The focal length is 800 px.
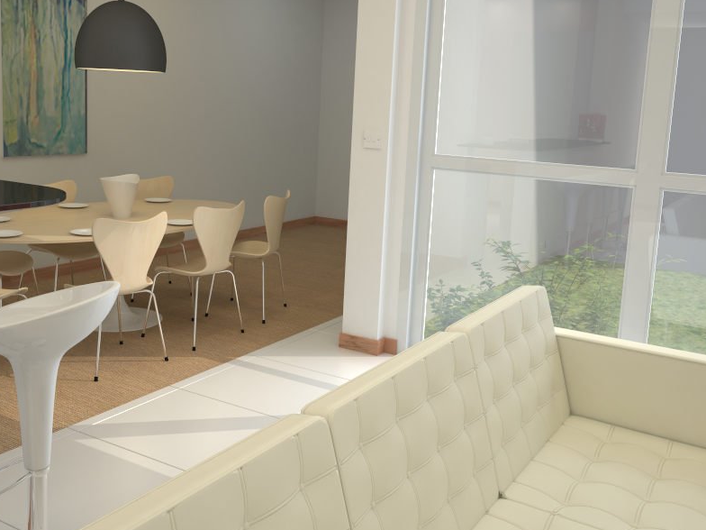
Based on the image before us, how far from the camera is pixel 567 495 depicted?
246cm

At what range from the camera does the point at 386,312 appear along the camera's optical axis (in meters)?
5.08

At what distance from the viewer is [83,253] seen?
5542 mm

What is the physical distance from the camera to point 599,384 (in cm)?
300

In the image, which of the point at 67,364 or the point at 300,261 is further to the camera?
the point at 300,261

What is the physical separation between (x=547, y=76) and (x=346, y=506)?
3.30 meters

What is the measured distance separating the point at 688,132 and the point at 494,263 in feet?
4.15

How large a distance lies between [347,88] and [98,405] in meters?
6.38

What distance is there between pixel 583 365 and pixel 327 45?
24.3 ft

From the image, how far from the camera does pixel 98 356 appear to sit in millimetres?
4356

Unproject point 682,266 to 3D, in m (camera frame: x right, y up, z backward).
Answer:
(1.71, 0.00, -4.23)

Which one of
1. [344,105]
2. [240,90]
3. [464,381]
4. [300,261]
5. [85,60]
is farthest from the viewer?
[344,105]

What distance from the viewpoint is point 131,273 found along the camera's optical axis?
443 centimetres

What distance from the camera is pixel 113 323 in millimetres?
5385

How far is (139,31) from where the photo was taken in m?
4.95

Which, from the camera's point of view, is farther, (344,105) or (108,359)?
(344,105)

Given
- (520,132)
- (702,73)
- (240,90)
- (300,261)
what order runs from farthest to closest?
(240,90), (300,261), (520,132), (702,73)

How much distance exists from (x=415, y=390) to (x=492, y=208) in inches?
111

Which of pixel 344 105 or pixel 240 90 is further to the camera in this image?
pixel 344 105

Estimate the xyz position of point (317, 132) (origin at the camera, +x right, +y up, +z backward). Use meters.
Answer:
(-0.44, 1.66, -9.87)

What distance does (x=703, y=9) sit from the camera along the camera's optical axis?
13.1 feet

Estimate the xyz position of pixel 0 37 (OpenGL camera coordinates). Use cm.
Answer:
(-265, 171, -582)

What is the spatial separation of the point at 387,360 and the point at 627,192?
2.69 metres
